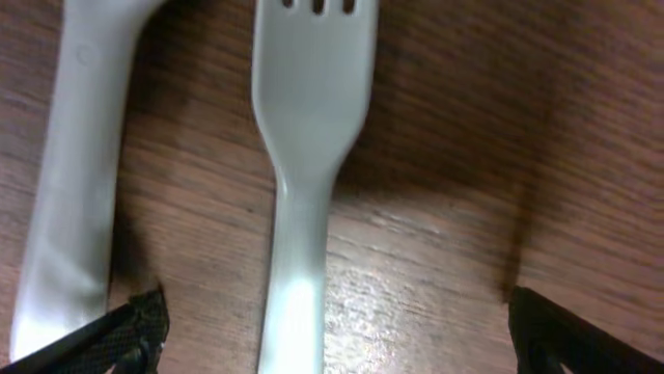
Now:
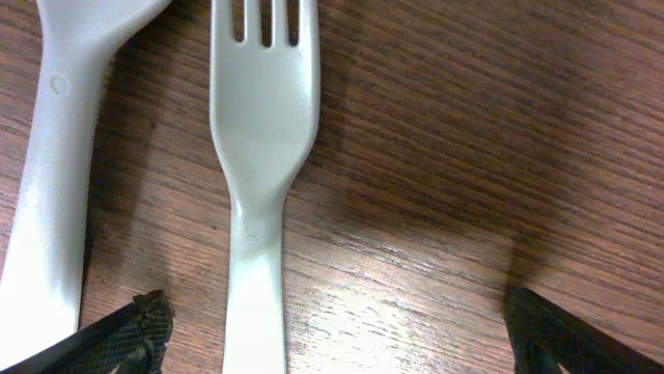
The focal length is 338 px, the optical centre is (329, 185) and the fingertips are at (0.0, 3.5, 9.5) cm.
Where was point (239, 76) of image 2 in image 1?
[287, 46]
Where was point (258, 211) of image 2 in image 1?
[306, 195]
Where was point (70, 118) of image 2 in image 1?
[97, 94]
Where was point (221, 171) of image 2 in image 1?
[262, 152]
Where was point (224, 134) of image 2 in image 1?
[269, 111]
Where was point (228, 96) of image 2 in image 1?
[275, 69]
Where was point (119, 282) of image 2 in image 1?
[147, 268]
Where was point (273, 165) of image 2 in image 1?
[323, 147]
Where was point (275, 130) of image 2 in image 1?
[326, 107]
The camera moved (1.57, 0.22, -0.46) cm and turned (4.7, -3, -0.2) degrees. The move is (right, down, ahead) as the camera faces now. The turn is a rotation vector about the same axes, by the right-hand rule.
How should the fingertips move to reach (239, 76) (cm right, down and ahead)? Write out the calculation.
Match in image 1: (287, 46)
Lens distortion: small
Corrected for the turn = (287, 46) rotated by (-4.7, 3, 0.2) degrees = (306, 78)
Parallax in x = 306 − 239 = 67 px
Pixels from centre = 306 − 329 = -23 px
Depth = (focal length × move right − pixels from centre × move ahead) / parallax = (338 × 1.57 − (-23) × (-0.46)) / 67 = (530.66 − 10.58) / 67 = 520.08 / 67 = 7.8 cm
Right of the camera = (x − centre x) × depth / focal length = (239 − 329) × 7.8 / 338 = -2.1 cm
Down from the camera = (y − centre y) × depth / focal length = (76 − 185) × 7.8 / 338 = -2.5 cm
Offset = (right, down, depth) − fingertips = (-2.1, -2.5, 7.8) − (0.0, 3.5, 9.5) = (-2.1, -6.0, -1.7) cm
Between the fingers? no
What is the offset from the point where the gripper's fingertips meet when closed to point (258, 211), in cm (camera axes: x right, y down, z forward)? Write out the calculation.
Match in image 1: (306, 195)
Lens distortion: small
Corrected for the turn = (306, 195) rotated by (-4.7, 3, 0.2) degrees = (324, 223)
Parallax in x = 324 − 258 = 66 px
Pixels from centre = 324 − 329 = -5 px
Depth = (focal length × move right − pixels from centre × move ahead) / parallax = (338 × 1.57 − (-5) × (-0.46)) / 66 = (530.66 − 2.3) / 66 = 528.36 / 66 = 8.0 cm
Right of the camera = (x − centre x) × depth / focal length = (258 − 329) × 8.0 / 338 = -1.7 cm
Down from the camera = (y − centre y) × depth / focal length = (211 − 185) × 8.0 / 338 = 0.6 cm
Offset = (right, down, depth) − fingertips = (-1.7, 0.6, 8.0) − (0.0, 3.5, 9.5) = (-1.7, -2.9, -1.5) cm
Between the fingers? no
